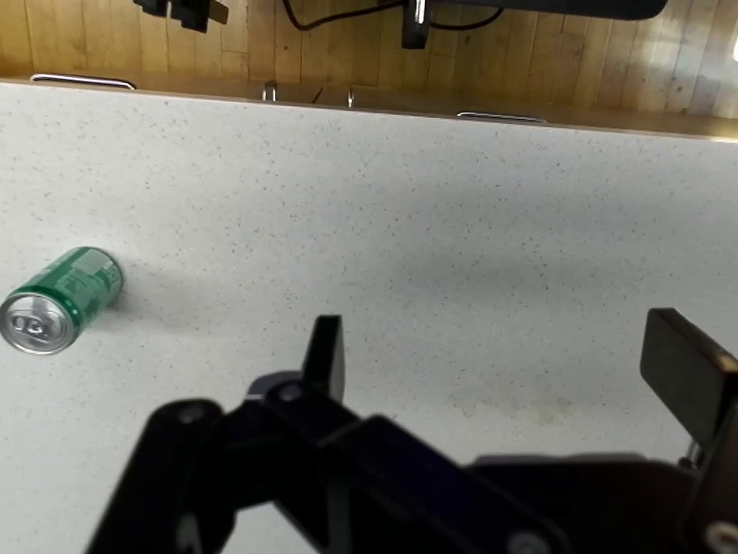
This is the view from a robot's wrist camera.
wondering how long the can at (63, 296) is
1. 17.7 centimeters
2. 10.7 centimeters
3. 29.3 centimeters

2.

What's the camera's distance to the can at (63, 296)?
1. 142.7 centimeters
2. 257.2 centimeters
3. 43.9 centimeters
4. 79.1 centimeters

3.

